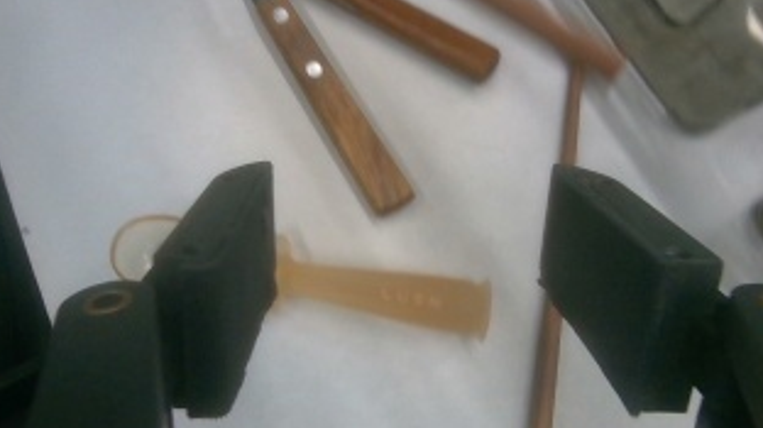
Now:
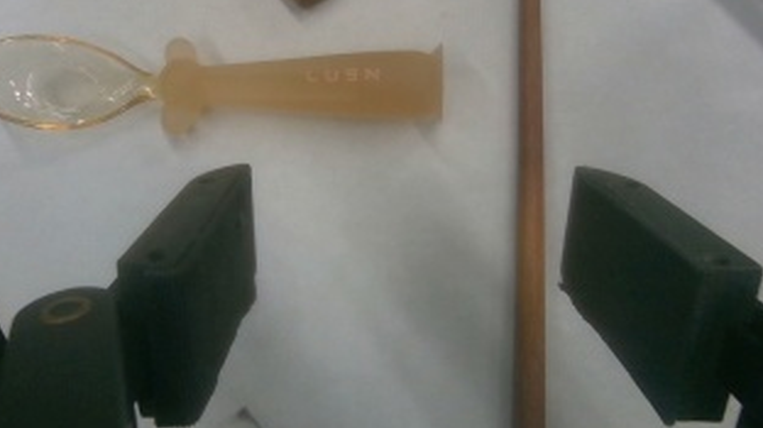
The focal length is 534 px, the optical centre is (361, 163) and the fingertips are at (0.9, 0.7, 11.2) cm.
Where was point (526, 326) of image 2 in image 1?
out of view
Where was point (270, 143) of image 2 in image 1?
[338, 328]
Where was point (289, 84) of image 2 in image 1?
[367, 296]
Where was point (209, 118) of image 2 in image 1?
[291, 302]
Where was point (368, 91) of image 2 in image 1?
[427, 311]
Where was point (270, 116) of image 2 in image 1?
[341, 305]
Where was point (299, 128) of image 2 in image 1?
[363, 319]
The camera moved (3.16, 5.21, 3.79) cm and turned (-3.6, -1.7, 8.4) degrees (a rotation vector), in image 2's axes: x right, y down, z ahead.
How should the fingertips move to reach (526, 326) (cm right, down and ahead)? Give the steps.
Same point in image 1: out of view, so can't triangulate
Depth ~ 13.6 cm
Right of the camera = (x - centre x) * depth / focal length = (526 - 361) * 13.6 / 534 = 4.2 cm
Down from the camera = (y - centre y) * depth / focal length = (326 - 163) * 13.6 / 534 = 4.2 cm
From the fingertips = (right, down, depth) - fingertips = (4.2, 4.2, 13.6) - (0.9, 0.7, 11.2) = (3.3, 3.5, 2.4) cm
Between the fingers? no
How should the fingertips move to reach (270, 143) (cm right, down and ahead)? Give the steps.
Same point in image 1: (338, 328)
Lens distortion: small
Corrected for the turn = (338, 328) rotated by (3.6, 1.7, -8.4) degrees = (376, 292)
Shift in y = 292 - 143 = 149 px
Pixels from centre = 292 - 163 = 129 px
Depth = (focal length * move down - pixels from centre * move ahead) / shift = (534 * 5.21 - 129 * 3.79) / 149 = (2782.14 - 488.91) / 149 = 2293.23 / 149 = 15.4 cm
Right of the camera = (x - centre x) * depth / focal length = (270 - 361) * 15.4 / 534 = -2.6 cm
Down from the camera = (y - centre y) * depth / focal length = (143 - 163) * 15.4 / 534 = -0.6 cm
From the fingertips = (right, down, depth) - fingertips = (-2.6, -0.6, 15.4) - (0.9, 0.7, 11.2) = (-3.5, -1.3, 4.2) cm
Between the fingers? no
